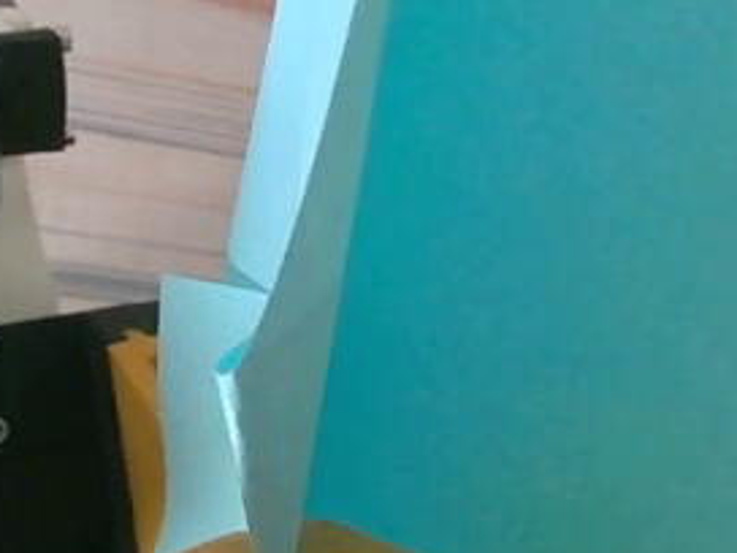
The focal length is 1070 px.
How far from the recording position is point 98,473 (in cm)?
19.7

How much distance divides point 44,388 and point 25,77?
57 millimetres

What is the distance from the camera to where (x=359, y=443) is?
0.400ft

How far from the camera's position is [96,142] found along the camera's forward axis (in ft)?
2.359

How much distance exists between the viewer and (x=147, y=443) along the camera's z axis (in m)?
0.177

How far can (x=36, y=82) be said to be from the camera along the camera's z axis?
18.7 cm

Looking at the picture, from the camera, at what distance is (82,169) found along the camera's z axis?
0.718 meters

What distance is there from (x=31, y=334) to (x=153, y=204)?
21.99 inches

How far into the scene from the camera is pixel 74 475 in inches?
7.67

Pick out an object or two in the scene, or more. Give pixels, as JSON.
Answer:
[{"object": "paper", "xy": [719, 169]}]

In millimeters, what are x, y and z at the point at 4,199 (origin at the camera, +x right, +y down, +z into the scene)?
(-68, -14, 194)

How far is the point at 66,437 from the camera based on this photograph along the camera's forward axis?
7.65 inches

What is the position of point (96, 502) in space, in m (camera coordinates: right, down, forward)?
(-0.050, 0.041, 0.196)
